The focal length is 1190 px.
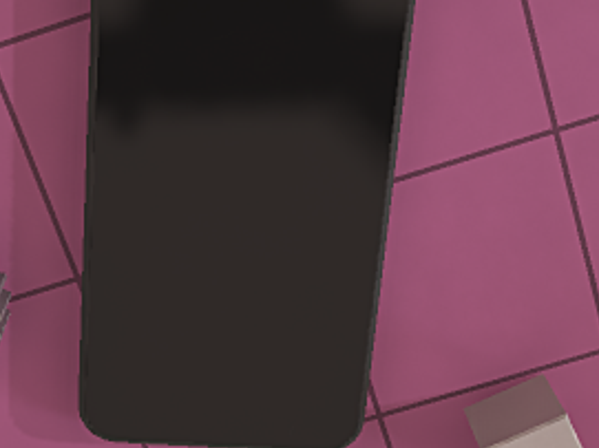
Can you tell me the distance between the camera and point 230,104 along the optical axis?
26.2 cm

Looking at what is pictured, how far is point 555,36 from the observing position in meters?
0.27

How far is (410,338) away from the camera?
29.3 centimetres

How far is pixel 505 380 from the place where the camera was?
0.981 feet

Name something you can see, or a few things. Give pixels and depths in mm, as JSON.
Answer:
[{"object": "block", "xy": [531, 446], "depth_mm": 281}, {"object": "phone", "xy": [242, 133], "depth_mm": 264}]

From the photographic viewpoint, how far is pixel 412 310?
291mm
